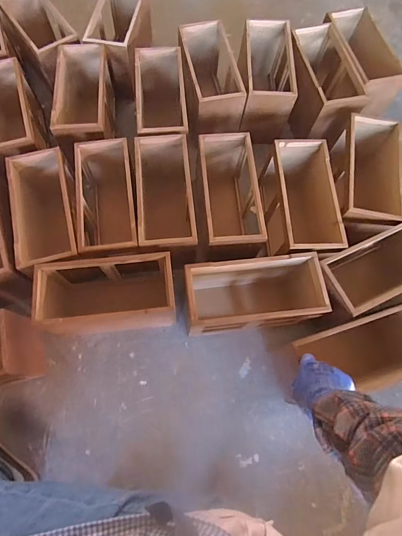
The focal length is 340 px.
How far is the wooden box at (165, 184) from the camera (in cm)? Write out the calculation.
Opposite edges: (161, 135), (168, 247)
True span: about 29.5 cm
Span in the image = sqrt((168 - 161)^2 + (247 - 135)^2) = 112 px
Depth = focal length * true span / span in the image = 340 * 29.5 / 112 = 89.6 cm
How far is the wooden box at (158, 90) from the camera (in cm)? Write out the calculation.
Opposite edges: (158, 47), (162, 134)
True span: about 25.8 cm
Span in the image = sqrt((162 - 158)^2 + (134 - 47)^2) = 87 px
Depth = focal length * true span / span in the image = 340 * 25.8 / 87 = 100.8 cm
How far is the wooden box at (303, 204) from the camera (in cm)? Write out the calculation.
Opposite edges: (303, 140), (303, 251)
True span: about 28.2 cm
Span in the image = 251 - 140 = 111 px
Depth = focal length * true span / span in the image = 340 * 28.2 / 111 = 86.4 cm
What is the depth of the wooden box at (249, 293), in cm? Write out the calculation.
Opposite edges: (187, 300), (325, 284)
True span: about 32.9 cm
Span in the image = sqrt((325 - 187)^2 + (300 - 284)^2) = 139 px
Depth = focal length * true span / span in the image = 340 * 32.9 / 139 = 80.5 cm
